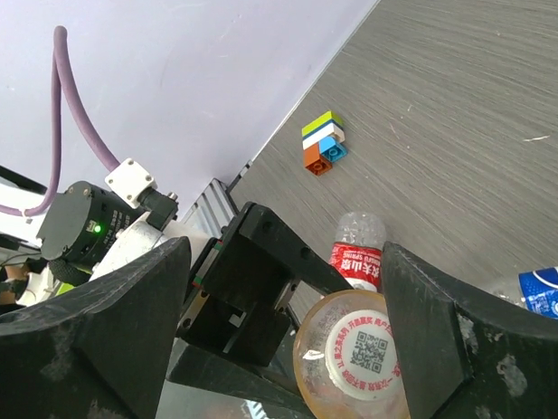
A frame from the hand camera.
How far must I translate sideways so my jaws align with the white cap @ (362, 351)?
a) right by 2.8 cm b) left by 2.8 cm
a
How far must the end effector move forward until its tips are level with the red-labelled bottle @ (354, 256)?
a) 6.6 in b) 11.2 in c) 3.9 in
a
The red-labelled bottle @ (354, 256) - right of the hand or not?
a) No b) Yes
b
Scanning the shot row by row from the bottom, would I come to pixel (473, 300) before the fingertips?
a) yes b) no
a
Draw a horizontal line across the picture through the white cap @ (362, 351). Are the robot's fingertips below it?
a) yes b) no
b
